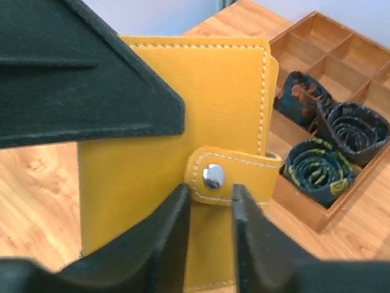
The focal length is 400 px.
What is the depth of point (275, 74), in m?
0.150
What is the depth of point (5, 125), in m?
0.116
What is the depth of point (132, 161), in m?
0.139
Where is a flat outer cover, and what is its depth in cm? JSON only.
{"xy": [209, 98], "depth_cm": 14.3}
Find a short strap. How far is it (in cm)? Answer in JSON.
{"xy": [246, 172], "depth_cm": 14.9}
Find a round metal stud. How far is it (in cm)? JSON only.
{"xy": [214, 176], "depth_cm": 14.2}
